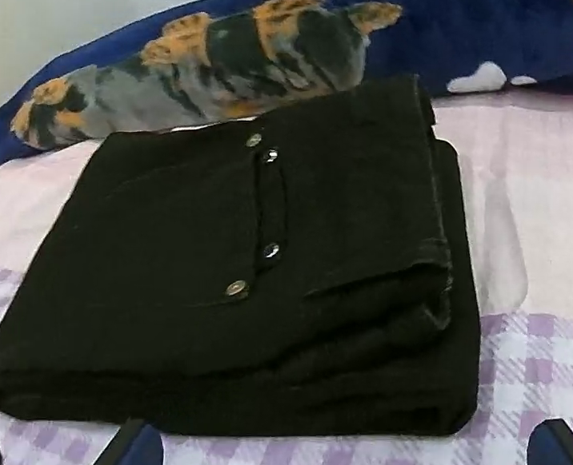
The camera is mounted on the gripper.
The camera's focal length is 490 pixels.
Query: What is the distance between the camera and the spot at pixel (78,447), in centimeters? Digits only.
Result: 19.9
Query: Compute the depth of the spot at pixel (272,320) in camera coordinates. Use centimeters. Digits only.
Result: 19.4
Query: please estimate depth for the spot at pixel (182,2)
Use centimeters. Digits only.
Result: 54.1
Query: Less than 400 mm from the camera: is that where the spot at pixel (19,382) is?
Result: yes
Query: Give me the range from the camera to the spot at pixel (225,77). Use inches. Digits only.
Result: 16.4
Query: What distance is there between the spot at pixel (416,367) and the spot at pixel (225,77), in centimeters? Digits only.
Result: 32.2
